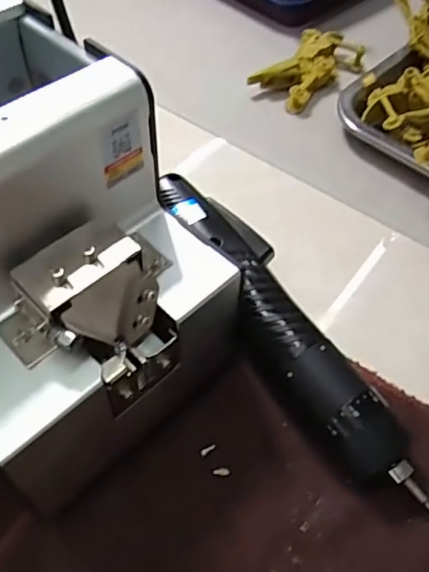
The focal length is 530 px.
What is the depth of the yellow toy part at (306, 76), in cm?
45.0
